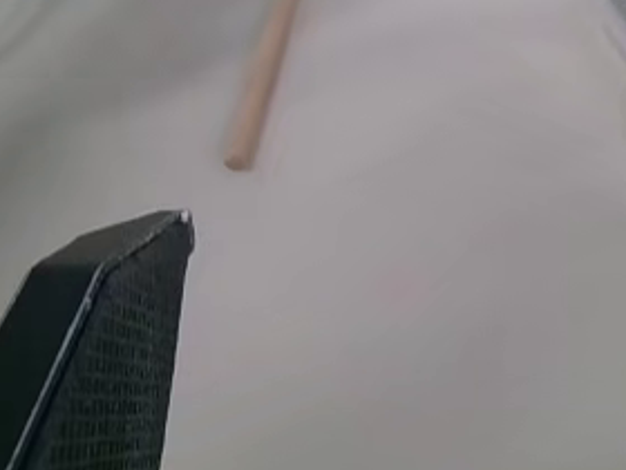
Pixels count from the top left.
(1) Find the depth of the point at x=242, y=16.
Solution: around 37.2 centimeters
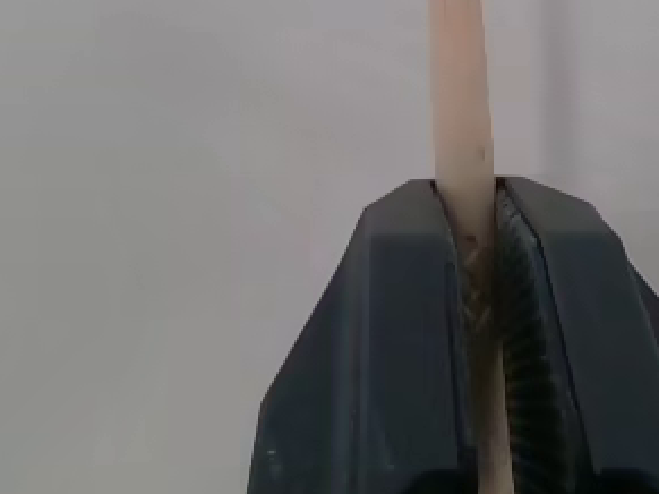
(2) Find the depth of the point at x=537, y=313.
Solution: around 7.0 centimeters
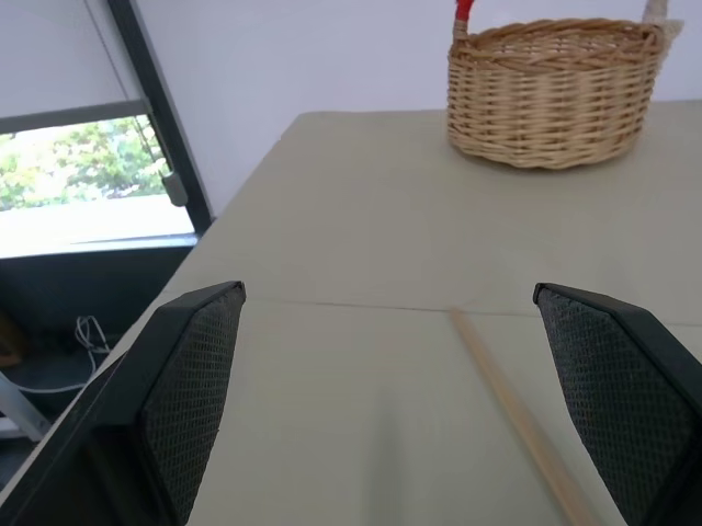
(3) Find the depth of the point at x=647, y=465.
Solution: around 6.4 centimeters
